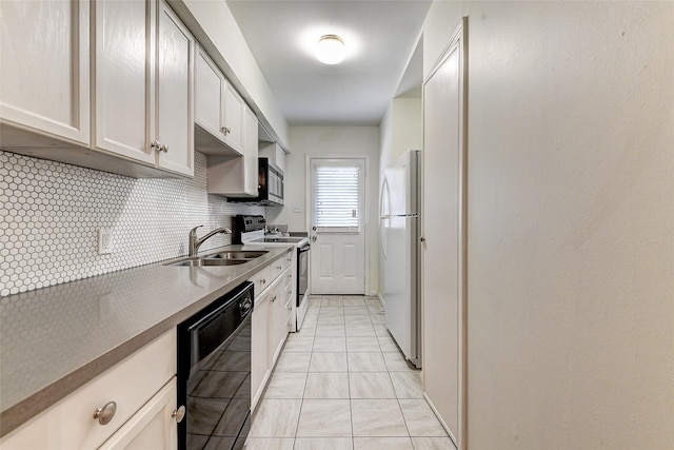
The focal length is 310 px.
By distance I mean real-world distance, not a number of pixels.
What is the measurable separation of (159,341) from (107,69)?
2.95 ft

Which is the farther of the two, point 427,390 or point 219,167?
point 219,167

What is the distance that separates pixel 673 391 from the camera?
576 mm

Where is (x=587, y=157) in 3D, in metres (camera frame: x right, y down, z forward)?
(0.61, -0.17, 0.76)

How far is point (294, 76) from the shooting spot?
3.17 m

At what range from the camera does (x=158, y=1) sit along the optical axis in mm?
1326

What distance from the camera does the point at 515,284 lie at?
3.51 feet

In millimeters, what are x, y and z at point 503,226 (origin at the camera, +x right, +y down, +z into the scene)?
(620, 4, 1150)

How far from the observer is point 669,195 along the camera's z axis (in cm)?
58

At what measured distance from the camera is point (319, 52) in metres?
2.62

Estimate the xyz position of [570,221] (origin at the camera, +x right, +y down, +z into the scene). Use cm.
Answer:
(61, -1, 82)

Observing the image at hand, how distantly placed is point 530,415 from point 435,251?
0.99 meters

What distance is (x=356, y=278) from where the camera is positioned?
485cm

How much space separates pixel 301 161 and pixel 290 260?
225cm

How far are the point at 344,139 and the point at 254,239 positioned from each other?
2.20 m

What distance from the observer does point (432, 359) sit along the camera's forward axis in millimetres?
1908

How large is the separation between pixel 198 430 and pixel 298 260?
7.89 feet

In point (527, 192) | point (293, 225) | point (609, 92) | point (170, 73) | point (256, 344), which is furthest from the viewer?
point (293, 225)

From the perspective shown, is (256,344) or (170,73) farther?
(256,344)

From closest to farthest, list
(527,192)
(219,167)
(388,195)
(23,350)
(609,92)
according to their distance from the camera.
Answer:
1. (23,350)
2. (609,92)
3. (527,192)
4. (219,167)
5. (388,195)

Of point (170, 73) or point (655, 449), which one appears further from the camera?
point (170, 73)

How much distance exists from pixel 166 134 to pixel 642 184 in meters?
1.62

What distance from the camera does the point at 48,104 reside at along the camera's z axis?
0.82 m
